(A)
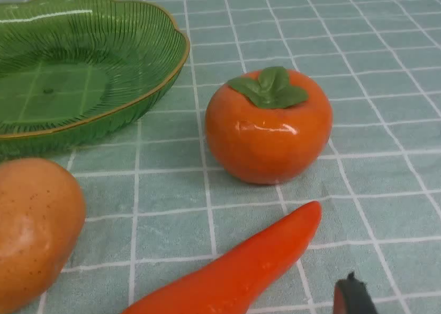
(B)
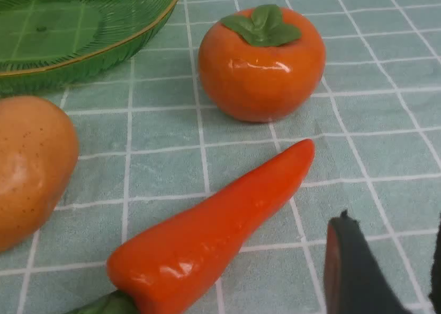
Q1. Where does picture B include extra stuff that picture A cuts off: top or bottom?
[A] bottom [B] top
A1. A

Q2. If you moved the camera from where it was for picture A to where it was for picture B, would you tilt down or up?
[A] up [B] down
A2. B

